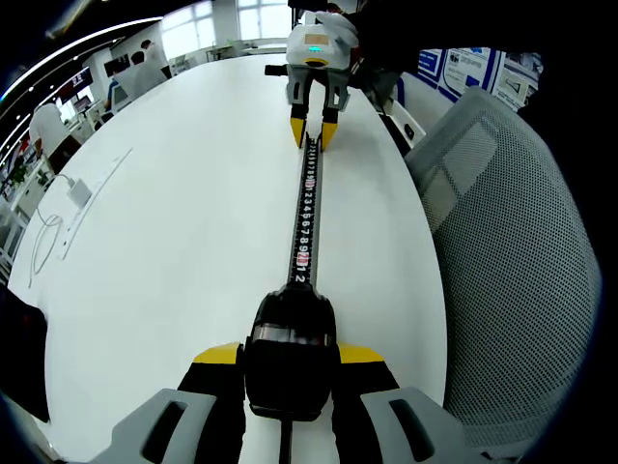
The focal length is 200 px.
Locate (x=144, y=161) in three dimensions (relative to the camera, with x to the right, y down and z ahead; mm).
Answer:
(-297, -161, 295)

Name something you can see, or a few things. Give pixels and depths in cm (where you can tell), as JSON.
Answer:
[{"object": "case", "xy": [293, 348], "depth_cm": 7.9}, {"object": "grey mesh chair", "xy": [520, 260]}]

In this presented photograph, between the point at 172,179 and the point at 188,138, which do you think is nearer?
the point at 172,179

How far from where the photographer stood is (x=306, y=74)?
8.33 inches

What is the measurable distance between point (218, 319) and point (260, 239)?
0.09 m

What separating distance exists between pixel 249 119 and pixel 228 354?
412 mm

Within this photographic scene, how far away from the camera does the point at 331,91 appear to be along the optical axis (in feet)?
0.72

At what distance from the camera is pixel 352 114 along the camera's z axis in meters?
0.38

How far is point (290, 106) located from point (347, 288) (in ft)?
1.35

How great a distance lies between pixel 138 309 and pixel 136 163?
0.31m

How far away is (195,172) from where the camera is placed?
0.27m

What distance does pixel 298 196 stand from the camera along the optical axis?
0.23m

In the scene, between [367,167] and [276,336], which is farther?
[367,167]

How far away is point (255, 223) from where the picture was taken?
0.718ft

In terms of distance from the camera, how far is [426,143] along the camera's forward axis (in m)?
0.26

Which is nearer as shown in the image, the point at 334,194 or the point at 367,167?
the point at 334,194

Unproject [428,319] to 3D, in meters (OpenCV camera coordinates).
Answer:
(0.132, 0.075, 0.166)

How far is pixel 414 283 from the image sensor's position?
0.611ft
